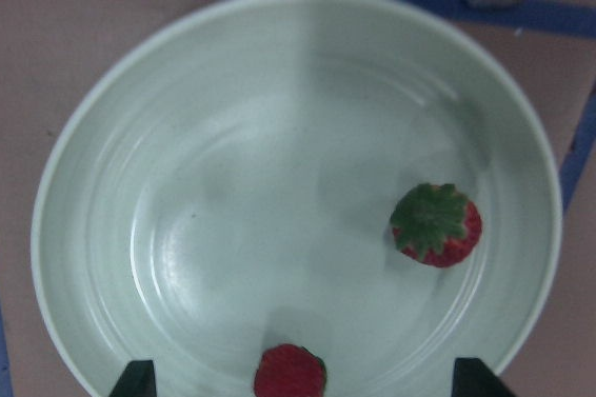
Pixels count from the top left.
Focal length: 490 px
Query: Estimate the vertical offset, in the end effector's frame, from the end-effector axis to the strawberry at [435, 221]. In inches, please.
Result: up 1.8 inches
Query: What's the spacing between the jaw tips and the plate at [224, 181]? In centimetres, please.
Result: 7.6 centimetres
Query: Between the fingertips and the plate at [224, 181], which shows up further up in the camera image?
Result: the plate at [224, 181]
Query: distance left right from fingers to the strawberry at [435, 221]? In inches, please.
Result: right 1.9 inches
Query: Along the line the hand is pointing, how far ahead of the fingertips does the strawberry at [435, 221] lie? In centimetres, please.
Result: 2.6 centimetres
